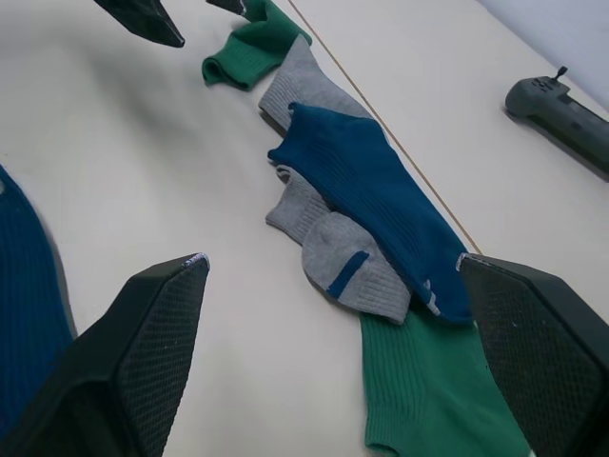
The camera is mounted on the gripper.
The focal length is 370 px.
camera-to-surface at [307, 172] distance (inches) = 10.7
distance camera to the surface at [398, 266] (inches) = 9.1
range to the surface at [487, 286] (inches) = 3.4
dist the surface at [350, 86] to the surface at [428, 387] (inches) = 11.5
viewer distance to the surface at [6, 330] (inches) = 6.8
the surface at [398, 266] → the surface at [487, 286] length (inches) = 5.7
